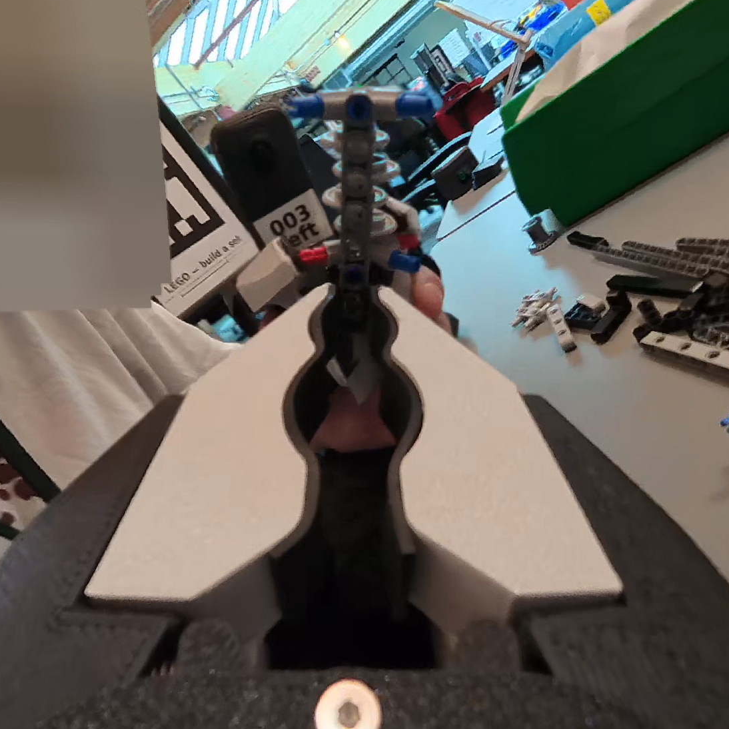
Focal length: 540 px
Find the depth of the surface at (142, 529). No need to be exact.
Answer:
roughly 3 inches
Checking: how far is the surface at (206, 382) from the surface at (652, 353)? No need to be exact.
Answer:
roughly 10 inches
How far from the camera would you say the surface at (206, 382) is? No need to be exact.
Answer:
roughly 4 inches
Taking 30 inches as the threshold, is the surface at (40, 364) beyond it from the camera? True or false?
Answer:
false
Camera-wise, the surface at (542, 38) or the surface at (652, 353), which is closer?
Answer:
the surface at (652, 353)
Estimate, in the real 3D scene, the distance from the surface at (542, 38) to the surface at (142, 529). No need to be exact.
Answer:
roughly 49 inches
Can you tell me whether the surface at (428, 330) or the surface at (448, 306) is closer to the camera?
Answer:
the surface at (428, 330)
